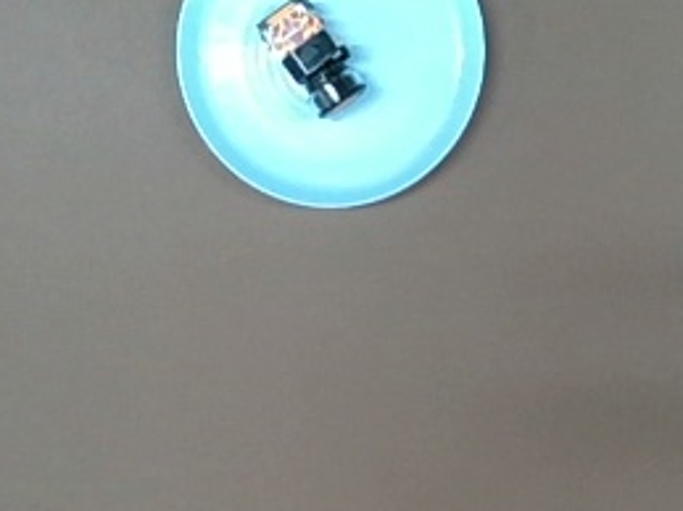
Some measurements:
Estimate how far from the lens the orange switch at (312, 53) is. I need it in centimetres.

Around 61.1 centimetres

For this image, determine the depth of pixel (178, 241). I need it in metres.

Around 0.661 metres

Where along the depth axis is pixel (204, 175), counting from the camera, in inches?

Around 25.8 inches

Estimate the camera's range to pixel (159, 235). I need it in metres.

Around 0.662 metres

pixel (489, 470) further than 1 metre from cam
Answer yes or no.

No

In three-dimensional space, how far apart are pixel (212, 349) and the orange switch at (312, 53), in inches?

Around 7.9 inches

